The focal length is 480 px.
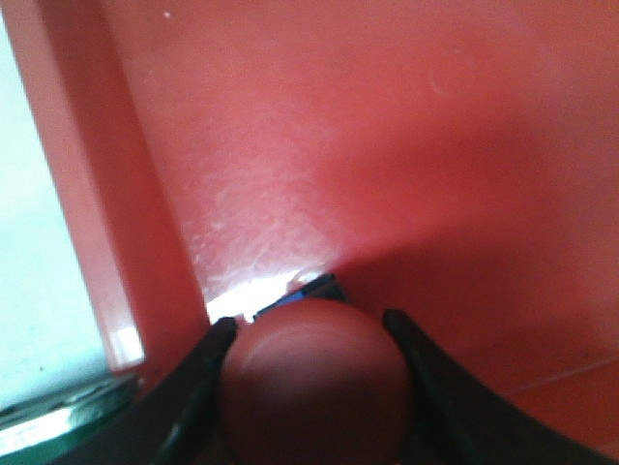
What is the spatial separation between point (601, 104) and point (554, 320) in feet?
0.246

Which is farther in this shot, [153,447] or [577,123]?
[577,123]

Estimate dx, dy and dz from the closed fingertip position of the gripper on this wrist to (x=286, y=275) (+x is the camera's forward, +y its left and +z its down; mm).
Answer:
(57, 10, -12)

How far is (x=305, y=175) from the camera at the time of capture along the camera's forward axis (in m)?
0.176

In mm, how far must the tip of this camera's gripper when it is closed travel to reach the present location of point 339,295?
51

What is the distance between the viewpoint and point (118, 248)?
151 millimetres

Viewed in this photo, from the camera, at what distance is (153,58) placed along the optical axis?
0.184 metres

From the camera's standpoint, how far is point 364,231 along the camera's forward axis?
17.2 centimetres

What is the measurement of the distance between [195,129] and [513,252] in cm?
12.3

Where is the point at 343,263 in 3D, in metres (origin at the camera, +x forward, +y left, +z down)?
(0.172, -0.013, 0.015)

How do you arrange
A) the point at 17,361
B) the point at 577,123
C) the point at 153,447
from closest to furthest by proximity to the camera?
the point at 153,447, the point at 577,123, the point at 17,361

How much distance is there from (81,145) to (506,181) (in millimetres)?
142

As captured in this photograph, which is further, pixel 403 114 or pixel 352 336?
pixel 403 114

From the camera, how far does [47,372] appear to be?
18.4cm

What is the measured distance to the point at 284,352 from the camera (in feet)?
0.284

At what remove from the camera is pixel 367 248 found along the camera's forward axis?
17.1 centimetres

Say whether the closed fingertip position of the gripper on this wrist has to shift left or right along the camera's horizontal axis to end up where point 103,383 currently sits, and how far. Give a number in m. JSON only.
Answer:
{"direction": "left", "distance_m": 0.056}

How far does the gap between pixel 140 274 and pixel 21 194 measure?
7.3 centimetres

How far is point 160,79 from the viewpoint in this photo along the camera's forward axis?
183mm

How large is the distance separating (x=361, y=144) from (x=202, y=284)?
0.078 metres

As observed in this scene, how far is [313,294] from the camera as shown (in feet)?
0.536

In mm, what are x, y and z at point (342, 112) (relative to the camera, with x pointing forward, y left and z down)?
(176, -13, -40)

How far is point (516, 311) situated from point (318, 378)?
0.104m

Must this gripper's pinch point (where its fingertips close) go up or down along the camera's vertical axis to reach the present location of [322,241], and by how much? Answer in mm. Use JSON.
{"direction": "up", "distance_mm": 24}

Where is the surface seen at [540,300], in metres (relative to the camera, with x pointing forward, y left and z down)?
(0.162, -0.079, 0.027)

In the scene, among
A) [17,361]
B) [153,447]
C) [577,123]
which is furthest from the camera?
[17,361]
